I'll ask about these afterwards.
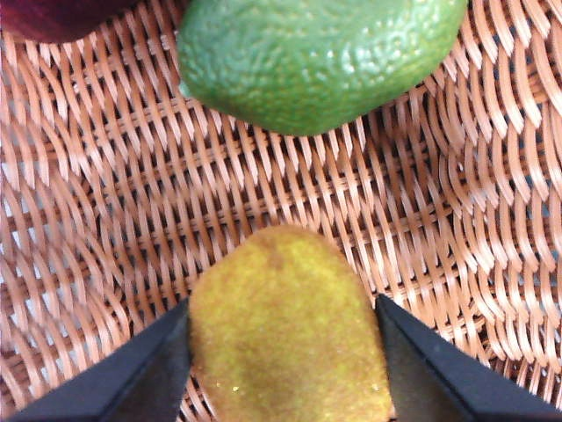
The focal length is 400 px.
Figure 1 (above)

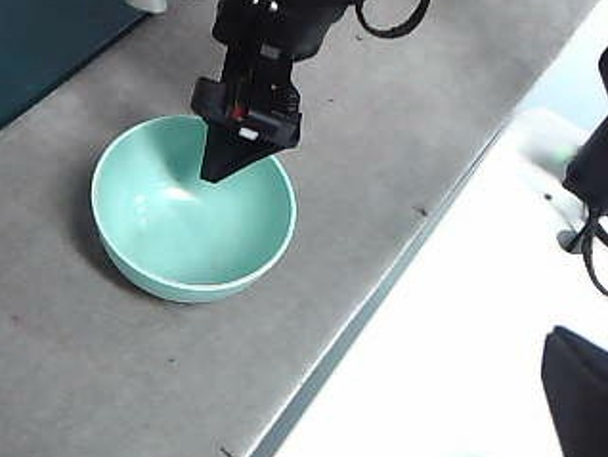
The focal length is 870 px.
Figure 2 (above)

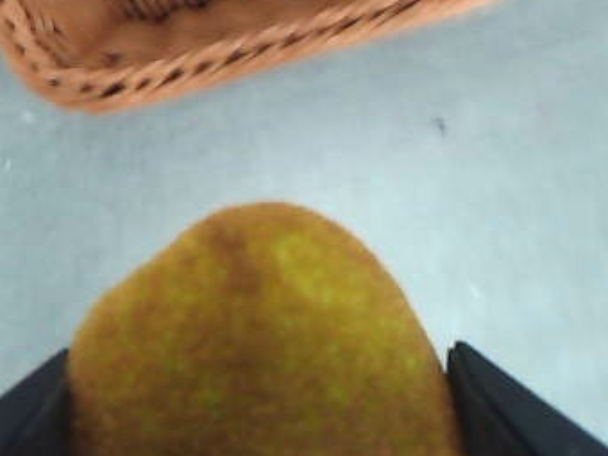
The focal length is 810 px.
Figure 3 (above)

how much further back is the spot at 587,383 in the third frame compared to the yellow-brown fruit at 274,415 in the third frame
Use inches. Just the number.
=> 9.9
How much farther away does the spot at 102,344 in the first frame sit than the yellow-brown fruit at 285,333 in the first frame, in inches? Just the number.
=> 1.9
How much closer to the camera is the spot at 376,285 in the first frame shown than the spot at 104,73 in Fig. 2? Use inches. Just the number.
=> 17.5
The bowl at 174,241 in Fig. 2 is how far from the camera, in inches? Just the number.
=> 21.3
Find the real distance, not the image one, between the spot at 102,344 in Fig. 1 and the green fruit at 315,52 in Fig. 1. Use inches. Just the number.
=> 5.0
